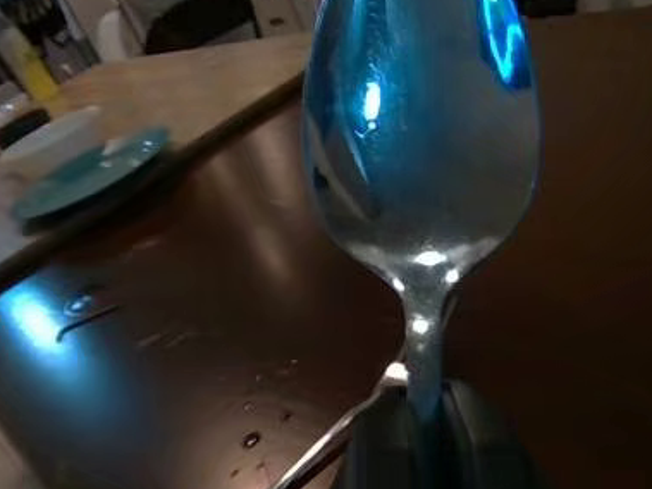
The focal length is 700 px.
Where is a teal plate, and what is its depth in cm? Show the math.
Pixel: (109, 164)
Edges: (12, 213), (167, 135)
Apparent size = sqrt((167 - 12)**2 + (213 - 135)**2) = 174 px
Actual size ~ 21.2 cm
Distance from the camera = focal length * actual size / apparent size = 700 * 21.2 / 174 = 85.3 cm
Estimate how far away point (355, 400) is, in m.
0.372
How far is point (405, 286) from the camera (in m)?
0.125
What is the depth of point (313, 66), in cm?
12.9
